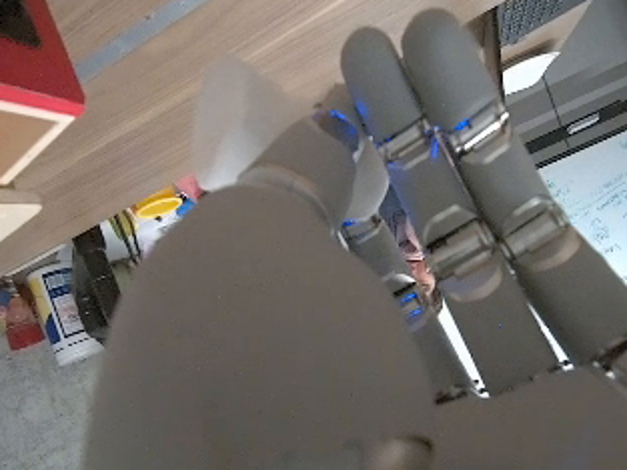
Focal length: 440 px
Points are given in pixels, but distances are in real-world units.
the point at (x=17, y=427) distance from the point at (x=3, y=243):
68.5 cm
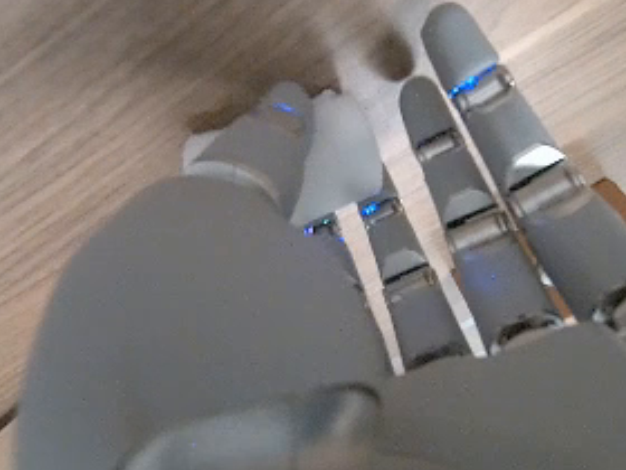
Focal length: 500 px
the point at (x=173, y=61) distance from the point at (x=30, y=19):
3.6 cm
